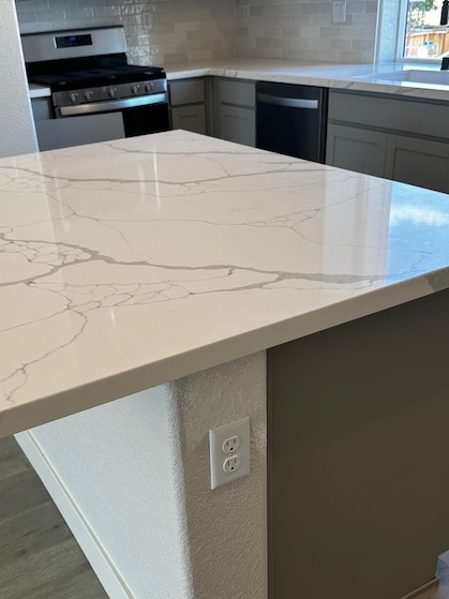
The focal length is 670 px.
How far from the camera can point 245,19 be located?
4.78 m

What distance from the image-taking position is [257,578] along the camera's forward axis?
1205 millimetres

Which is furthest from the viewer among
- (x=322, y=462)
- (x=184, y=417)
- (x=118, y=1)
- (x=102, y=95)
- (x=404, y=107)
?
(x=118, y=1)

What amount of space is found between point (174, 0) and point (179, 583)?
13.9 feet

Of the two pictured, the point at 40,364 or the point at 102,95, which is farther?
the point at 102,95

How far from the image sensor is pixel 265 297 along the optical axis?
99 centimetres

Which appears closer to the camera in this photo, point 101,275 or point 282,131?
point 101,275

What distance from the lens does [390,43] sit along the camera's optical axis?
392 cm

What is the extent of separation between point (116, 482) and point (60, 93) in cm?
273

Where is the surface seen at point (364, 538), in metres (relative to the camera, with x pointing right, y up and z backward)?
(0.29, -0.50, -1.38)

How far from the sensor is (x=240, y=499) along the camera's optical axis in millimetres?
1112

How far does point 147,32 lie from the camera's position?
4524 mm

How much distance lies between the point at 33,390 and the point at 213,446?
0.37m

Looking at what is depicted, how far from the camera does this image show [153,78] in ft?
12.8

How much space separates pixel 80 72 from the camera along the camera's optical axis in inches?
159

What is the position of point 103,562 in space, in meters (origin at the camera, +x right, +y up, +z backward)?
(-0.30, -0.65, -1.59)

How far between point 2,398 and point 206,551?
20.9 inches

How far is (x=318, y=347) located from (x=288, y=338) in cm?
20

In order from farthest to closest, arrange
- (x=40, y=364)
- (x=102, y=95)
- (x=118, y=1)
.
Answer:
(x=118, y=1), (x=102, y=95), (x=40, y=364)

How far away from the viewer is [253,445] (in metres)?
1.09

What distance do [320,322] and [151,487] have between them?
0.44 meters

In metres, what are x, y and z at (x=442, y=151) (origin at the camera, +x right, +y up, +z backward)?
(0.90, 0.61, -2.90)
